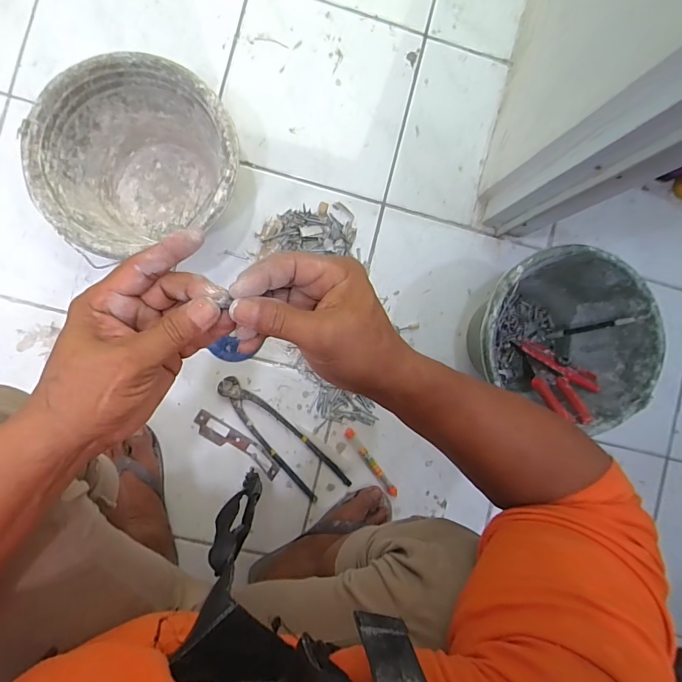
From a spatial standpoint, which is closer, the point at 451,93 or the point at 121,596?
the point at 121,596

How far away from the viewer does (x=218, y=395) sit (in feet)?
2.140

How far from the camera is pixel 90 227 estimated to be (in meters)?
0.520

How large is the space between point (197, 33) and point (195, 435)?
635 mm

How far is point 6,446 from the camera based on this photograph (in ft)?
0.752

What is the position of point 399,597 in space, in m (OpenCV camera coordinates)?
(0.046, 0.201, 0.331)

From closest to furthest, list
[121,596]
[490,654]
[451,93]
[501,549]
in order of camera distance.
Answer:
[490,654]
[501,549]
[121,596]
[451,93]

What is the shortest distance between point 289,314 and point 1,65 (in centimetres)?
70.2

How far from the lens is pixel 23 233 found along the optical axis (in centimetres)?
61.7

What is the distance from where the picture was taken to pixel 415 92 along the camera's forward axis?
0.689m

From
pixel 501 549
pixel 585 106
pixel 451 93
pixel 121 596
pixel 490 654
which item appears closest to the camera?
pixel 490 654

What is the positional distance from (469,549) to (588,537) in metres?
0.094

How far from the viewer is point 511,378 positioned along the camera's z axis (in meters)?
0.693

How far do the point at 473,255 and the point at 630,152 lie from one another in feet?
0.933

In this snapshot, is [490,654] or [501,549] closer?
[490,654]

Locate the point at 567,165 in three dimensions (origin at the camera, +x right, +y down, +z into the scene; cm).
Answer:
(26.7, -20.8, 49.1)

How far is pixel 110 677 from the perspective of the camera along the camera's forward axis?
0.763 ft

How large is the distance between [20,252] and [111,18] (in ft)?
1.270

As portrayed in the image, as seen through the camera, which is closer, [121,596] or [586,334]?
[121,596]

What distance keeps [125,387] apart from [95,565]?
20.9cm

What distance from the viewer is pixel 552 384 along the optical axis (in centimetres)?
61.6

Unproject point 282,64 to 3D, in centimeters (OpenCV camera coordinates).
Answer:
(-9.4, -44.6, 65.8)

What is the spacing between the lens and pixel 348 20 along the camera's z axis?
67.0 cm
